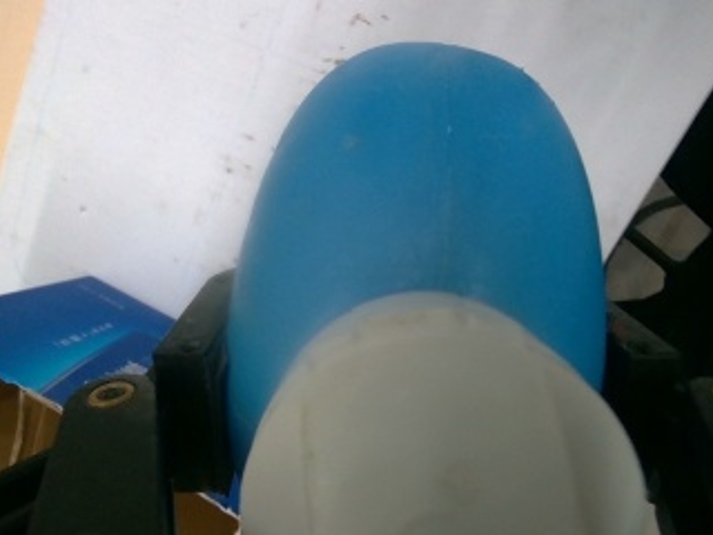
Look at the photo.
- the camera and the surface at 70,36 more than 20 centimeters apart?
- yes
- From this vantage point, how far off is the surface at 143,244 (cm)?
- about 42.8 centimeters
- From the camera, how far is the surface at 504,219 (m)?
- about 0.078 meters
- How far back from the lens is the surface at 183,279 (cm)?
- about 42.6 centimeters
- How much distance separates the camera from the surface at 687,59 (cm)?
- about 33.2 centimeters
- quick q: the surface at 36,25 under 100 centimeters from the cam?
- yes
